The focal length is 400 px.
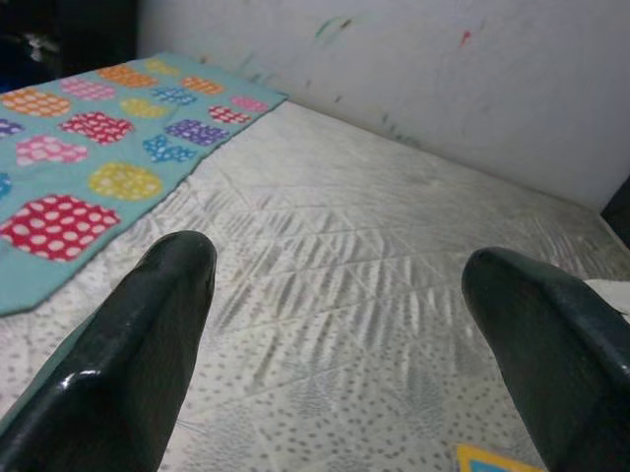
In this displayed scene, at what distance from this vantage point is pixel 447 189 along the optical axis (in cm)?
122.8

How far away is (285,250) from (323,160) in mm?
463

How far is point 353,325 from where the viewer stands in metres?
0.634

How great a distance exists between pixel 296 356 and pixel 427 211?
2.081 ft

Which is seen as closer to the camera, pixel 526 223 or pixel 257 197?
pixel 257 197

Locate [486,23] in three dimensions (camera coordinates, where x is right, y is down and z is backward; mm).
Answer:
(528, -673, -1264)

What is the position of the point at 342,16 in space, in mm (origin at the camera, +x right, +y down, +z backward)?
(74, -738, -1341)

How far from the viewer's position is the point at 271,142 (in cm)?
113.6

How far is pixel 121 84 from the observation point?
113.3 cm

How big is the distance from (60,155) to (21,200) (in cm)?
16.5

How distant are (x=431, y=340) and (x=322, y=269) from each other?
0.727ft

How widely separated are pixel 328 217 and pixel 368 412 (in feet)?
1.496

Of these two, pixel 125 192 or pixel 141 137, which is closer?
pixel 125 192

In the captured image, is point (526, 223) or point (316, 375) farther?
point (526, 223)

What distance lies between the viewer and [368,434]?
1.610 feet

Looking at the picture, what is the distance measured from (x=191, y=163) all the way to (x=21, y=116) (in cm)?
36.3

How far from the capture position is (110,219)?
2.224 feet

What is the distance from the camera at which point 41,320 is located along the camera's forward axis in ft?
1.636

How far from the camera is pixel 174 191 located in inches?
31.52

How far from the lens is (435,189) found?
1.202 metres

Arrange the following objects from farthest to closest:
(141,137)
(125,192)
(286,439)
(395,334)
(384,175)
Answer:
(384,175) → (141,137) → (125,192) → (395,334) → (286,439)

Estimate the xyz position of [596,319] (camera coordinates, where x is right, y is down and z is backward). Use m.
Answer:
(0.046, 0.014, -0.066)

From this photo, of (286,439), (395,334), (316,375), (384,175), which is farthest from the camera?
(384,175)
